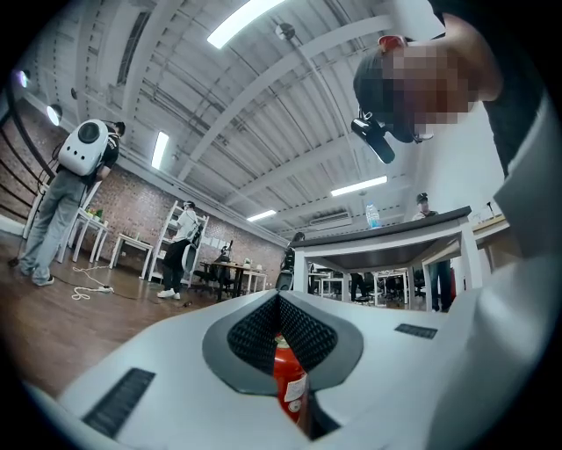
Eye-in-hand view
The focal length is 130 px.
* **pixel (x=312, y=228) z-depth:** 5.38 m
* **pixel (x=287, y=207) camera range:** 4.85 m
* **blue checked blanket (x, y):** can't see any blue checked blanket
